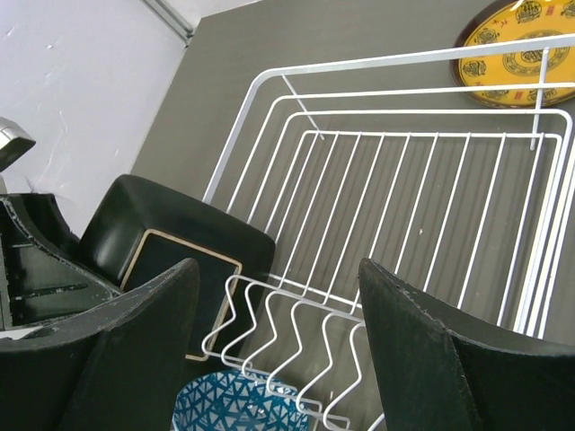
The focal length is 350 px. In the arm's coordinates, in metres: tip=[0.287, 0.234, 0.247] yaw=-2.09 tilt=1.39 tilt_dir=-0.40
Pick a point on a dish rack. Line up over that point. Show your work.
Dish rack: at (460, 206)
Going straight down, the gripper lands at: (412, 338)
Error right in the picture ≈ 0.066 m
Error up in the picture ≈ 0.117 m
Picture right, in the arm's axes = (cos(yaw), sin(yaw)) = (cos(-2.09), sin(-2.09)) = (-0.496, -0.868)
Picture up, in the arm's axes = (-sin(yaw), cos(yaw)) = (0.868, -0.496)
Move = error right · picture right + error up · picture up = 0.066 · (-0.496, -0.868) + 0.117 · (0.868, -0.496) = (0.069, -0.115) m
Target = tip + move = (0.287, 0.234) + (0.069, -0.115) = (0.356, 0.119) m
Length of the move = √(0.069² + (-0.115)²) = 0.134 m
Already lined up (within 0.02 m)? 0.134 ≥ 0.02, so no
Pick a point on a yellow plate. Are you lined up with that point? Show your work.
Yellow plate: at (542, 18)
Going straight down, the gripper lands at: (412, 338)
Error right in the picture ≈ 0.187 m
Error up in the picture ≈ 0.302 m
Picture right, in the arm's axes = (cos(yaw), sin(yaw)) = (cos(-2.09), sin(-2.09)) = (-0.496, -0.868)
Picture up, in the arm's axes = (-sin(yaw), cos(yaw)) = (0.868, -0.496)
Move = error right · picture right + error up · picture up = 0.187 · (-0.496, -0.868) + 0.302 · (0.868, -0.496) = (0.169, -0.312) m
Target = tip + move = (0.287, 0.234) + (0.169, -0.312) = (0.456, -0.078) m
Length of the move = √(0.169² + (-0.312)²) = 0.355 m
Lined up (within 0.02 m)? 0.355 ≥ 0.02, so no
